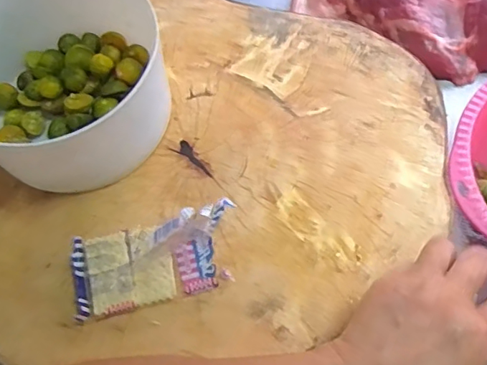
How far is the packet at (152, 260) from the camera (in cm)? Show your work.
Opposite edges: (70, 252), (234, 207)
Actual span: about 12.4 cm
Apparent span = sqrt((234 - 70)^2 + (252 - 207)^2) = 170 px
Focal length: about 510 px
Distance from the camera = focal length * actual span / apparent span = 510 * 12.4 / 170 = 37.2 cm
